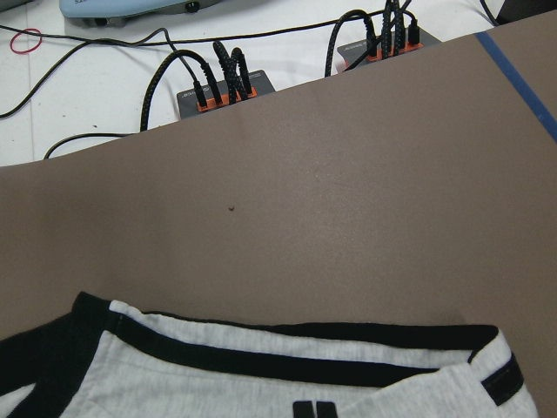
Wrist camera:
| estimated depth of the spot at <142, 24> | 19.1 inches |
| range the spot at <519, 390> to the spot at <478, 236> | 3.4 inches |
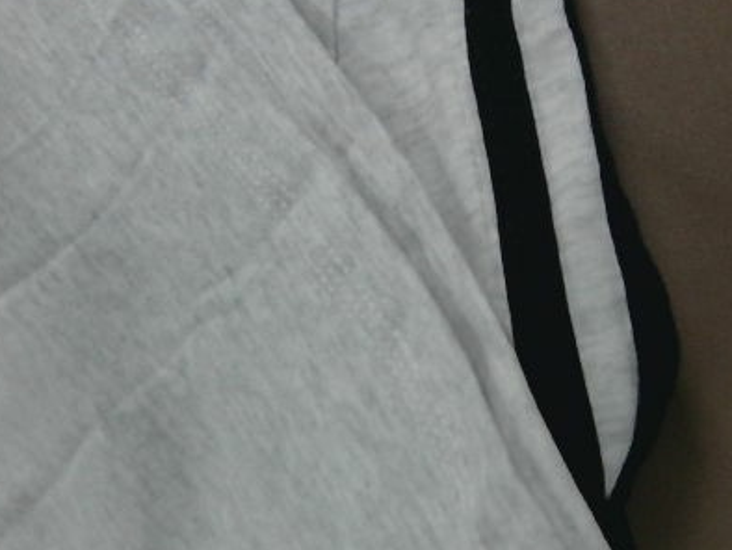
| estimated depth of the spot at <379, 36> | 8.2 inches |
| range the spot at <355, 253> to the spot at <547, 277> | 1.8 inches |
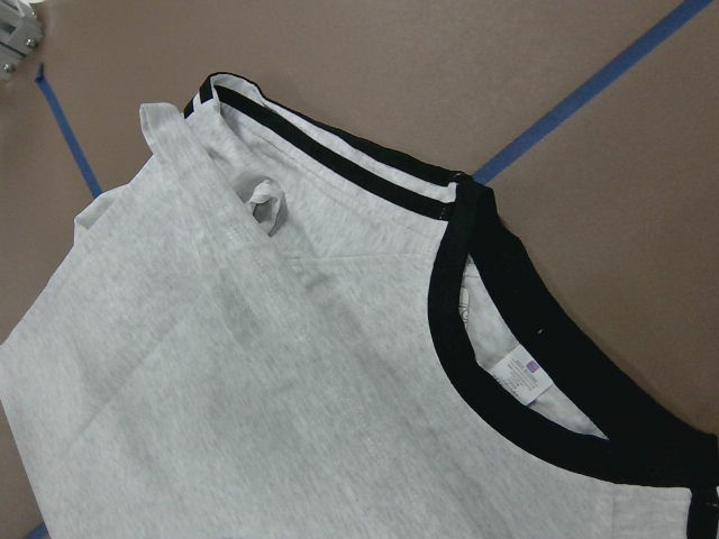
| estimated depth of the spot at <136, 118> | 16.5 inches |
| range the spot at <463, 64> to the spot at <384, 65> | 2.0 inches |
